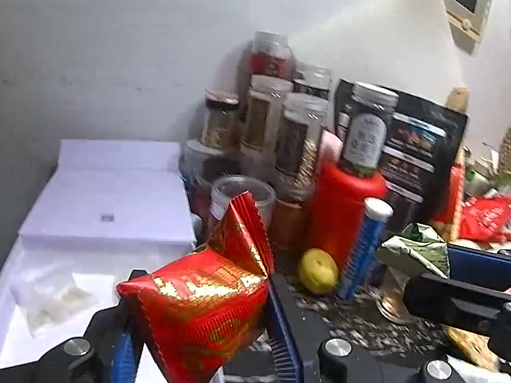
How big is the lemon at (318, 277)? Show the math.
Physical span ~ 6.2 cm
Edges: (318, 248), (318, 295)
Apparent span = 295 - 248 = 47 px
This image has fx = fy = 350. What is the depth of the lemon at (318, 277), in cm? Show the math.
Distance from the camera = focal length * physical span / apparent span = 350 * 6.2 / 47 = 46.2 cm
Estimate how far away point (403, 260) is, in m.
0.12
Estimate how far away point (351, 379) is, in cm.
6.4
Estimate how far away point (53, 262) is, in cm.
40.8
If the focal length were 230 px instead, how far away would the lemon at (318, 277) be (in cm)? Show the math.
Distance from the camera = focal length * physical span / apparent span = 230 * 6.2 / 47 = 30.3 cm
